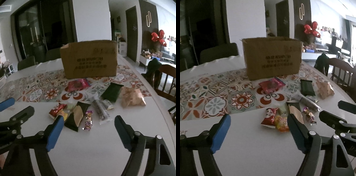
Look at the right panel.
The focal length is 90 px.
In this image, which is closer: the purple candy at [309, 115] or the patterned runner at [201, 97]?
purple candy

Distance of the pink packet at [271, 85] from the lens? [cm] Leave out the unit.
30

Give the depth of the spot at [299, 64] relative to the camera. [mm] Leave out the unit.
373

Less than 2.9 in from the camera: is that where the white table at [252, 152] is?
No

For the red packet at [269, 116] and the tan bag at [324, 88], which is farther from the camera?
tan bag

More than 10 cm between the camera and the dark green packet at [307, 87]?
Yes

